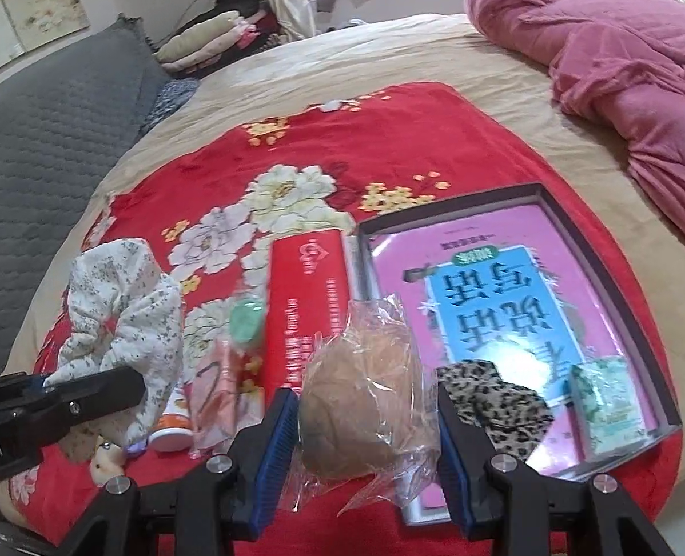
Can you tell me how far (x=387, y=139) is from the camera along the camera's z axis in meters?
0.544

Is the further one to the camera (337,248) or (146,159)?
(146,159)

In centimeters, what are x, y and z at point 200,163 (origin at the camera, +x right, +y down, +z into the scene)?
(-29.9, -24.3, 67.0)

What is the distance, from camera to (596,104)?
40.9cm

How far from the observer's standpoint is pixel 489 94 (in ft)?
2.001

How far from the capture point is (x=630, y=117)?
32.4 centimetres

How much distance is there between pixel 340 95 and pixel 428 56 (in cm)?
33.3

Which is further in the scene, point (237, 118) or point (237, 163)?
point (237, 118)

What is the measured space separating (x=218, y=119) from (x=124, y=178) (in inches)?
12.64

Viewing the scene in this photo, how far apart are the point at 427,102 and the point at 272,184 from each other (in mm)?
331

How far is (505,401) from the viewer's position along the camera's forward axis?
8.68 inches

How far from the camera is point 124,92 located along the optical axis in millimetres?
1153

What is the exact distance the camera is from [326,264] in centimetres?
28.1

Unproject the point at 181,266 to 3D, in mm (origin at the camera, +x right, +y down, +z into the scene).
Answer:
(-240, -21, 486)

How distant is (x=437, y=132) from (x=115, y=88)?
139.2 cm

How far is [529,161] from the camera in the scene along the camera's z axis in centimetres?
41.7

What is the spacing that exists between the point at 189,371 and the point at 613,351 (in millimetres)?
423

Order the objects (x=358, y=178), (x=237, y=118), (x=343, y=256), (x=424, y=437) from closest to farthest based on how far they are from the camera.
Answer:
1. (x=424, y=437)
2. (x=343, y=256)
3. (x=358, y=178)
4. (x=237, y=118)

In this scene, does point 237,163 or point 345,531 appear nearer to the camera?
point 345,531

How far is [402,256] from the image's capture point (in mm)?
367

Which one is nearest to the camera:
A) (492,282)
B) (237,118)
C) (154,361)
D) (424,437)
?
(424,437)

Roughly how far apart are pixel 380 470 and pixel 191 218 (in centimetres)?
56.9

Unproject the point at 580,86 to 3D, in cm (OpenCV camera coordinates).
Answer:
(37.7, -32.4, 41.0)
